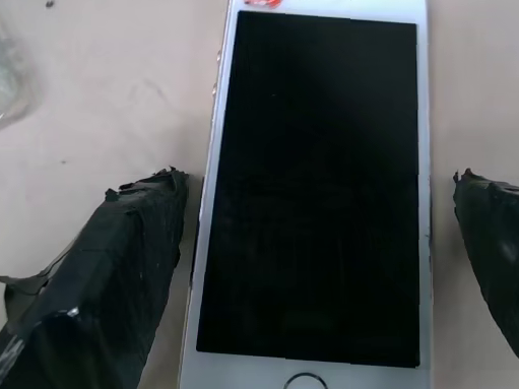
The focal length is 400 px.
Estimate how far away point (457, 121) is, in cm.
11.0
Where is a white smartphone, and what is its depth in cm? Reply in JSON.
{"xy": [311, 300], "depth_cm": 8.9}
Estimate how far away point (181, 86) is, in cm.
11.2
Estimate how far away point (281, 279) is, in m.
0.090
